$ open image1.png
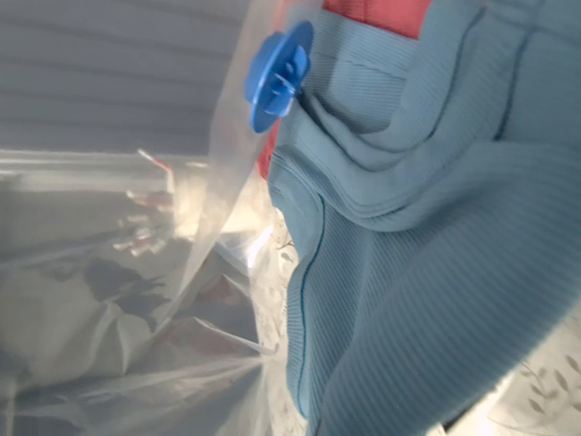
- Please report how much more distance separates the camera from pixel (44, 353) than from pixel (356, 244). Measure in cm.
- 39.7 cm
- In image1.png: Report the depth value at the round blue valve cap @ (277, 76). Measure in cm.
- 17.0 cm
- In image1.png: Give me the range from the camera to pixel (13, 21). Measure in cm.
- 44.6 cm
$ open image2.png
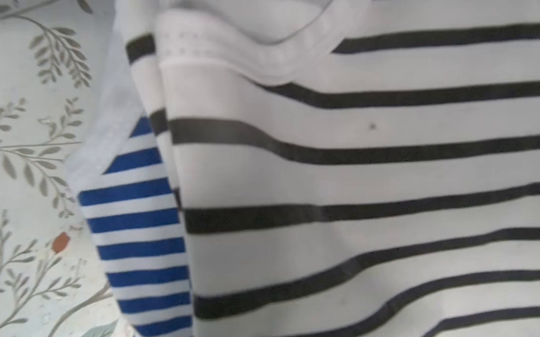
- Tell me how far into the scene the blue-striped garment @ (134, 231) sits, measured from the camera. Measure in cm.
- 10.5 cm
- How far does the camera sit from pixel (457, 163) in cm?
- 13.3 cm
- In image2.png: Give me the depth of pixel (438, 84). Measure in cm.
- 12.9 cm
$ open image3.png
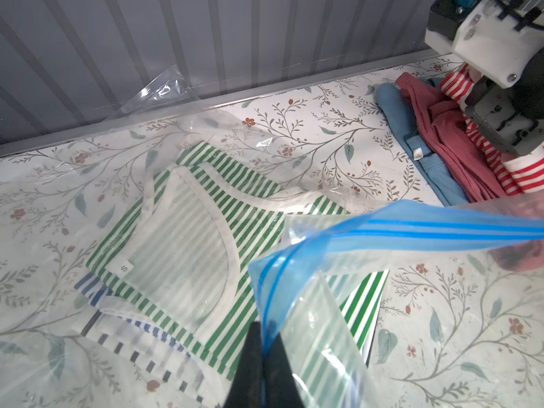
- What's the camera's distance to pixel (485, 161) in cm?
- 30.6 cm
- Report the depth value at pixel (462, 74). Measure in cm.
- 31.5 cm
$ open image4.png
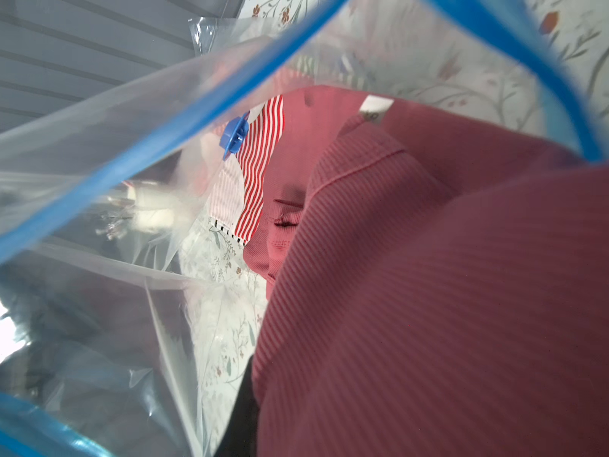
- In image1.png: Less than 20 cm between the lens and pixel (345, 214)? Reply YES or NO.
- YES
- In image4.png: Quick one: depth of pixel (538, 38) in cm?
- 15.4 cm
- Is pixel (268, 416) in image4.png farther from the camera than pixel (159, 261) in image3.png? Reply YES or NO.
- NO
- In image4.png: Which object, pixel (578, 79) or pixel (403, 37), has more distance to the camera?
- Pixel (403, 37)
